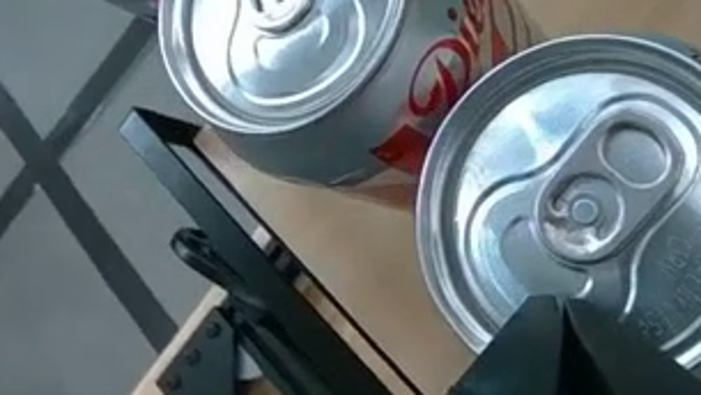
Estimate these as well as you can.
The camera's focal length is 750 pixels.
Query: Camera-to-point at (x=322, y=14) range? No need to be exact.
Result: Approx. 13 cm.
Query: What's the distance between the point at (x=322, y=14) and the point at (x=86, y=210)? No need to be exact.
Result: Approx. 167 cm.
Query: The point at (x=276, y=288) — depth? No need to be exact.
Result: Approx. 25 cm.
